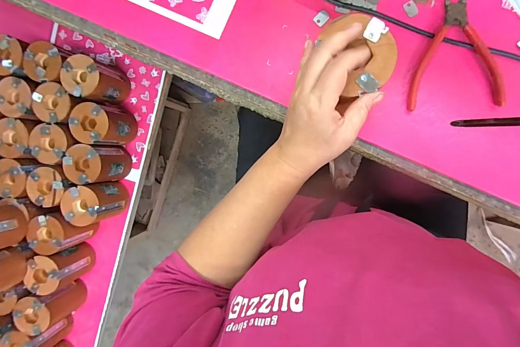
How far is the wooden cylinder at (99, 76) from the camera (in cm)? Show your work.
Edges: (61, 66), (127, 97)
True size ≈ 15.2 cm
Apparent size = √((127 - 61)² + (97 - 66)²) = 73 px
Focal length ≈ 280 px
Depth = focal length · true size / apparent size = 280 · 15.2 / 73 = 58.3 cm
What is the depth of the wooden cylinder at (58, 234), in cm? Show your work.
Edges: (31, 248), (98, 222)
True size ≈ 15.2 cm
Apparent size = √((98 - 31)² + (248 - 222)²) = 72 px
Depth = focal length · true size / apparent size = 280 · 15.2 / 72 = 59.1 cm
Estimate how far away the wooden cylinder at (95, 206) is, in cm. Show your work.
Edges: (60, 210), (130, 196)
True size ≈ 15.0 cm
Apparent size = √((130 - 60)² + (210 - 196)²) = 71 px
Depth = focal length · true size / apparent size = 280 · 15.0 / 71 = 59.2 cm
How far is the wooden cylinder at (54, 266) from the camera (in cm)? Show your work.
Edges: (23, 280), (95, 260)
True size ≈ 16.1 cm
Apparent size = √((95 - 23)² + (280 - 260)²) = 75 px
Depth = focal length · true size / apparent size = 280 · 16.1 / 75 = 60.1 cm
